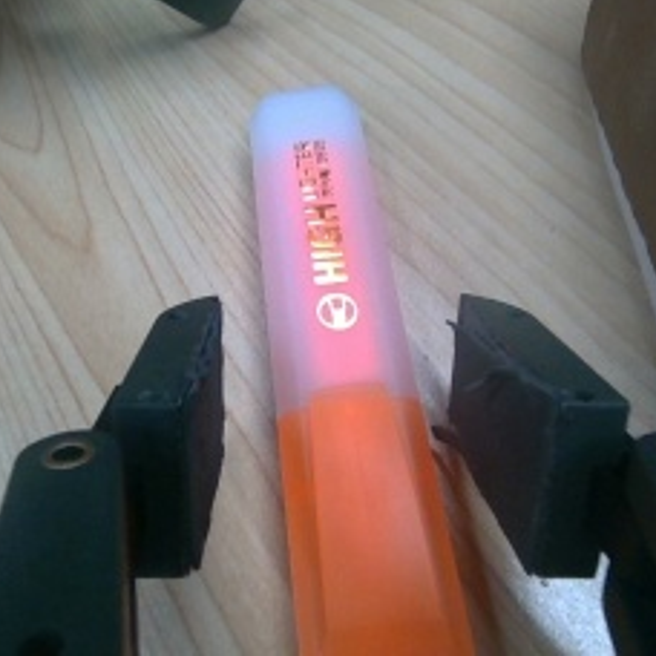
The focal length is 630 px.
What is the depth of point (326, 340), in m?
0.107
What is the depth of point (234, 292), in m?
0.131
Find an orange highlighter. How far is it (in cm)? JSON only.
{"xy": [378, 602], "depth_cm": 8.3}
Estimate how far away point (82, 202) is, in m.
0.150
